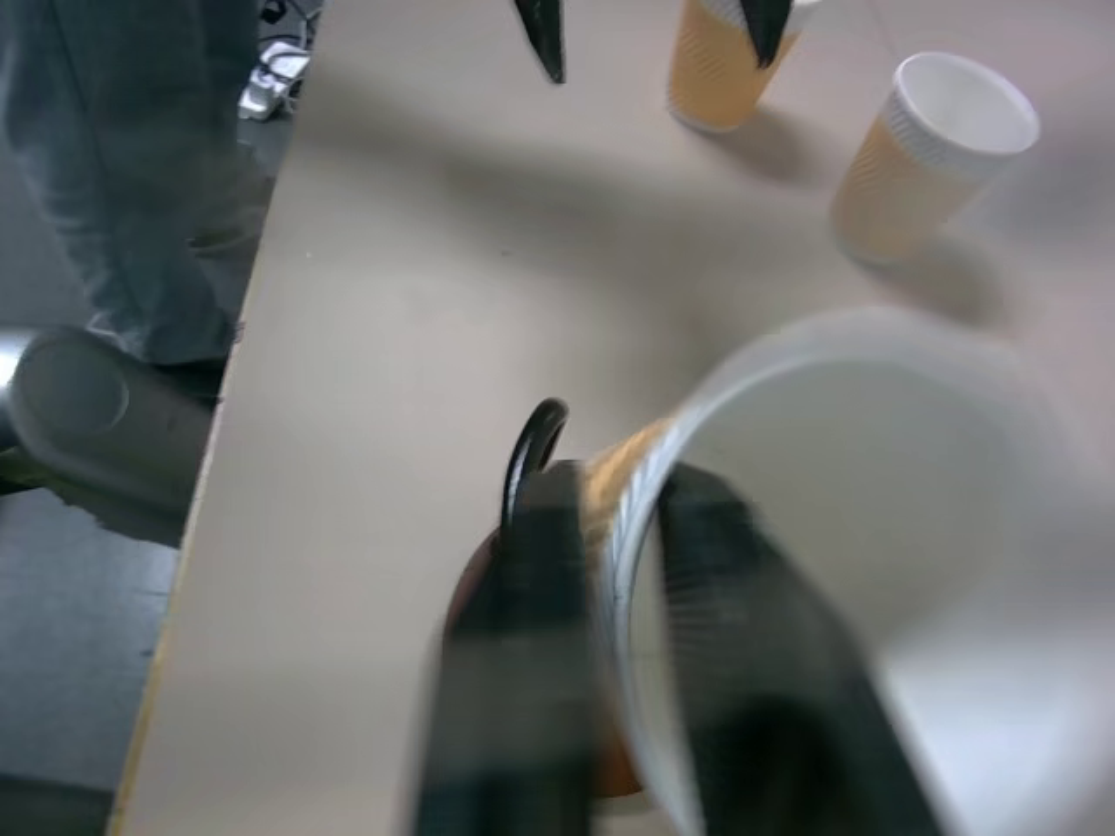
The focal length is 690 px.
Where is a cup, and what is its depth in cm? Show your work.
Location: (889, 195)
Endpoints: (880, 113), (962, 203)
Size in the image = sqrt((962 - 880)^2 + (203 - 113)^2) = 122 px
Physical size: about 6.1 cm
Depth = focal length * physical size / size in the image = 690 * 6.1 / 122 = 34.5 cm
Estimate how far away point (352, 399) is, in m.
0.287
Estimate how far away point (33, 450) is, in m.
0.385
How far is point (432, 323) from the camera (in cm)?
31.3
